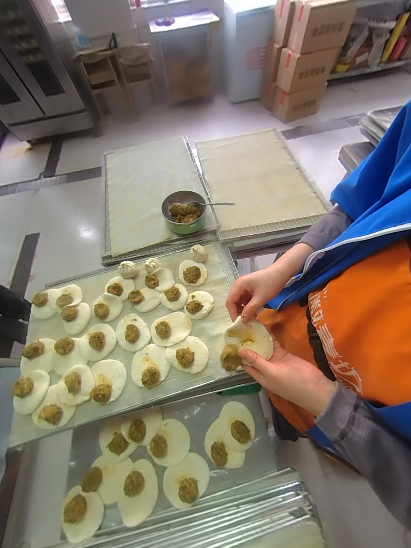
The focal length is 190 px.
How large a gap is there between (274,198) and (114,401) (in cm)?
80.6

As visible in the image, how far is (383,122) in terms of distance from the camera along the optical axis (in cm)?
91.0

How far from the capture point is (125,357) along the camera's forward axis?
19.08 inches

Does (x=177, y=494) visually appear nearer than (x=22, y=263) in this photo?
Yes

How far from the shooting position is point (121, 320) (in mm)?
529

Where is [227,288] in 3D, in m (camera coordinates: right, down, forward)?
(0.064, 0.042, 0.554)

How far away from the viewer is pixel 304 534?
0.321m

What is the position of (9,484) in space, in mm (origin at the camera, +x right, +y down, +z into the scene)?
(-966, 1036, 926)

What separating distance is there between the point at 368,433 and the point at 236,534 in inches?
13.05

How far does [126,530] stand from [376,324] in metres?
0.632

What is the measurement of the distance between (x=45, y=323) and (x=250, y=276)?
1.994ft

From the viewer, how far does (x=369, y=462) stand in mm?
215

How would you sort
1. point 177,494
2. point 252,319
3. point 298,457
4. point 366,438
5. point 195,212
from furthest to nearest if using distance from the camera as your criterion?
1. point 298,457
2. point 195,212
3. point 177,494
4. point 252,319
5. point 366,438

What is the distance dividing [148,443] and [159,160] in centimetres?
101.0

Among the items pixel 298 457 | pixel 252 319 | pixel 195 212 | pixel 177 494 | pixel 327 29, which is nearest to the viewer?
pixel 252 319

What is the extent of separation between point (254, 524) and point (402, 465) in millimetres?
312

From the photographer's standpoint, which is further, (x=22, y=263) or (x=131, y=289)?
(x=22, y=263)

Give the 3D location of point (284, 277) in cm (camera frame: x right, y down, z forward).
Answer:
(14.1, 0.5, 33.3)

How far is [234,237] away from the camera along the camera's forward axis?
25.14 inches

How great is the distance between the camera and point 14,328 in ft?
3.916

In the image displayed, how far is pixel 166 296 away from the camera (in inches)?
20.96

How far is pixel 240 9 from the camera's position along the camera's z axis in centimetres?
164.1

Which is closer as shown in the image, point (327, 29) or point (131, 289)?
point (131, 289)
